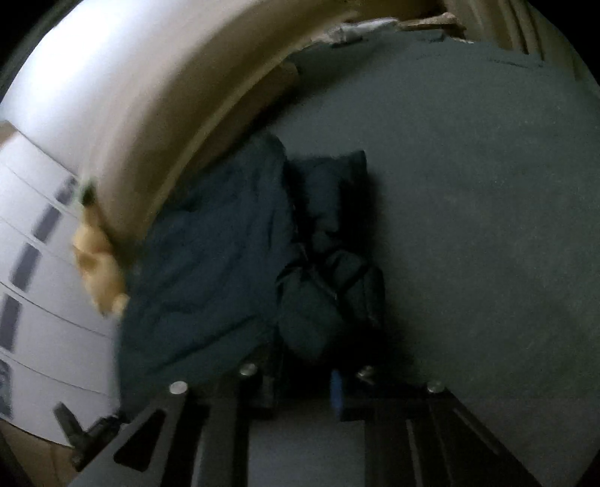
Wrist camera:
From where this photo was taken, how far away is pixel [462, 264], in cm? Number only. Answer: 14.8
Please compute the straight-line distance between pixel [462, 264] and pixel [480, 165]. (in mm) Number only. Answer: 114
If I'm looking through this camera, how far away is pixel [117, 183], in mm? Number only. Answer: 407
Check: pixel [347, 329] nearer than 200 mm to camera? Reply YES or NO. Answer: YES
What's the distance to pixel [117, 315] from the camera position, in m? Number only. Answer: 0.477
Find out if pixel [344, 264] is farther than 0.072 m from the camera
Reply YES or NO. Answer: YES
